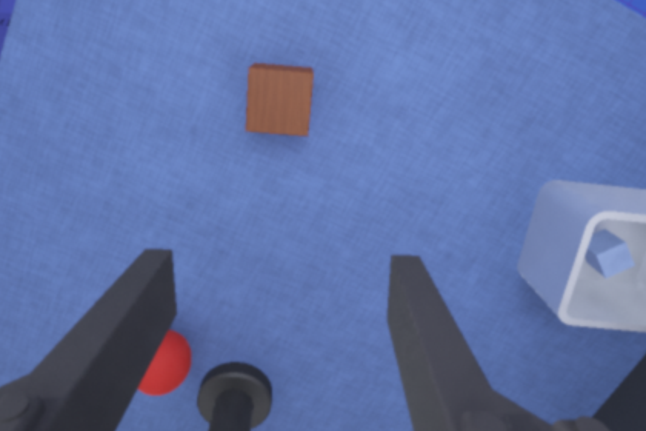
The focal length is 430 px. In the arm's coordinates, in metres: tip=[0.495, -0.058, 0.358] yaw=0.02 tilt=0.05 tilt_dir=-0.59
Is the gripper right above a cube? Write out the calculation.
Cube: pixel (279, 99)
Spot straight below the gripper: (293, 113)
Error right in the picture ~ -0.013 m
Error up in the picture ~ 0.012 m
Picture right, in the arm's axes = (cos(yaw), sin(yaw)) = (cos(0.02), sin(0.02)) = (1.000, 0.020)
Picture up, in the arm's axes = (-sin(yaw), cos(yaw)) = (-0.020, 1.000)
Move = error right * picture right + error up * picture up = -0.013 * (1.000, 0.020) + 0.012 * (-0.020, 1.000) = (-0.013, 0.012) m
Target = tip + move = (0.495, -0.058) + (-0.013, 0.012) = (0.482, -0.046) m
Length of the move = sqrt((-0.013)**2 + 0.012**2) = 0.018 m
Lined up (within 0.02 m)? 0.018 < 0.02, so yes
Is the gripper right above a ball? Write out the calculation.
Ball: pixel (168, 365)
Spot straight below the gripper: (293, 113)
Error right in the picture ~ -0.131 m
Error up in the picture ~ -0.268 m
Picture right, in the arm's axes = (cos(yaw), sin(yaw)) = (cos(0.02), sin(0.02)) = (1.000, 0.020)
Picture up, in the arm's axes = (-sin(yaw), cos(yaw)) = (-0.020, 1.000)
Move = error right * picture right + error up * picture up = -0.131 * (1.000, 0.020) + (-0.268) * (-0.020, 1.000) = (-0.126, -0.271) m
Target = tip + move = (0.495, -0.058) + (-0.126, -0.271) = (0.369, -0.329) m
Length of the move = sqrt((-0.126)**2 + (-0.271)**2) = 0.299 m
Lined up (within 0.02 m)? 0.299 >= 0.02, so no
